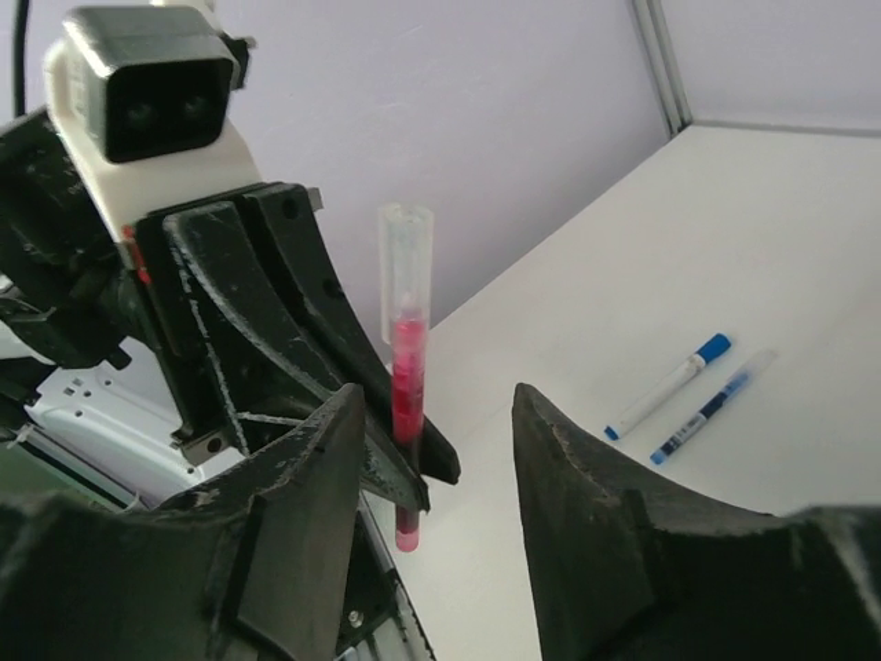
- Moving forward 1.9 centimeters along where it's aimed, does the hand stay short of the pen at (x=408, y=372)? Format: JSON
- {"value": false}
